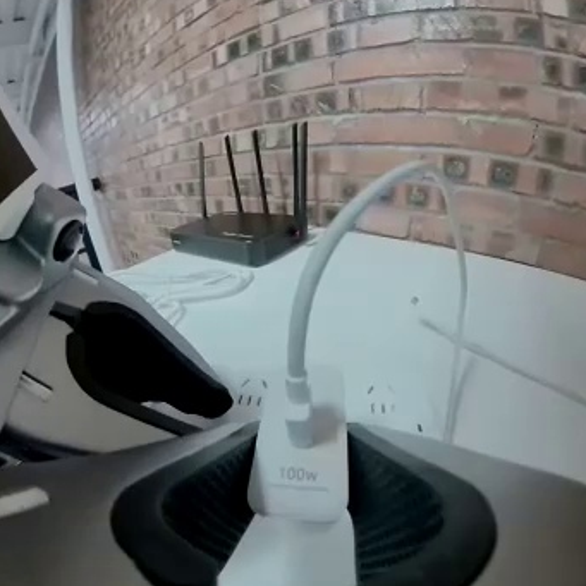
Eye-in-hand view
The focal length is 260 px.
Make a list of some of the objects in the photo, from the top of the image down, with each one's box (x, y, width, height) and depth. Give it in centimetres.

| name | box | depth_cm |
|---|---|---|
| white charging cable | [285, 160, 182, 289] | 6.8 |
| white charging cable | [115, 268, 139, 59] | 32.7 |

